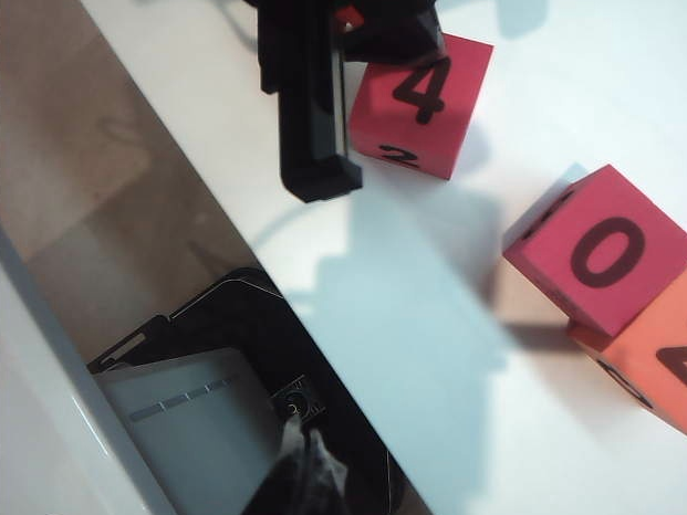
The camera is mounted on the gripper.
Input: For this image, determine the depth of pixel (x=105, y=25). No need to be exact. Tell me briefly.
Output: The estimated depth of pixel (x=105, y=25) from the camera is 30 cm.
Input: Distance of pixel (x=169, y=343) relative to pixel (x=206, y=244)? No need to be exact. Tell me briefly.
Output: Straight-line distance, pixel (x=206, y=244) to pixel (x=169, y=343): 23 cm.
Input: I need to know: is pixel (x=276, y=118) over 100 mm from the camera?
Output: Yes
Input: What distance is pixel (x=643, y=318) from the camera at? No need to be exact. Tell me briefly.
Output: The range from the camera to pixel (x=643, y=318) is 20 cm.
